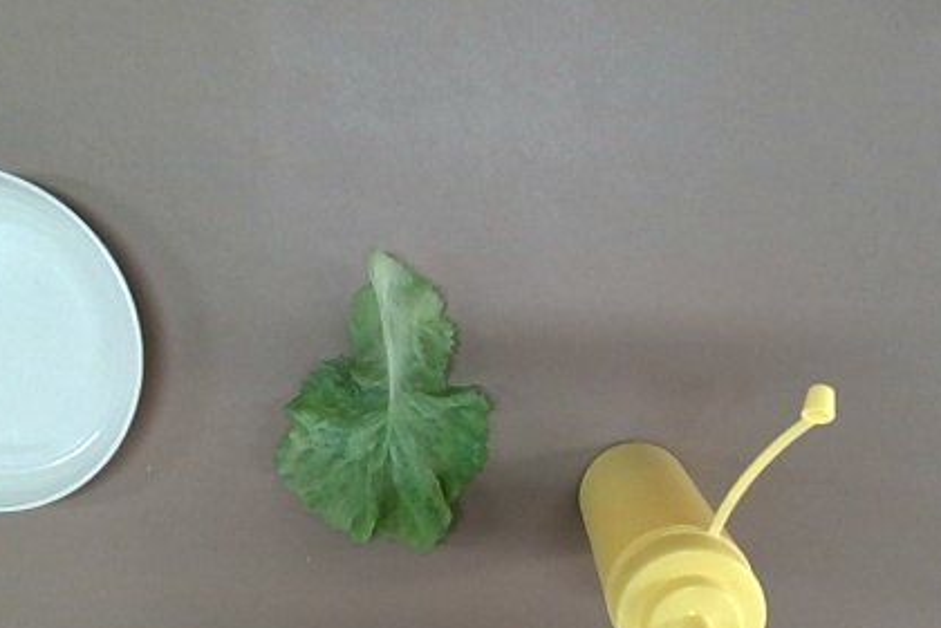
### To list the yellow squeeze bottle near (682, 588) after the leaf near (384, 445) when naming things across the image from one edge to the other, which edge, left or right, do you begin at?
Left.

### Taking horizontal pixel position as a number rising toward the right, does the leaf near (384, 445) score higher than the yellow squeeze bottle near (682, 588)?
No.

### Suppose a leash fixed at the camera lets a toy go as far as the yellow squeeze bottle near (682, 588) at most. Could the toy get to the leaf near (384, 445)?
No.

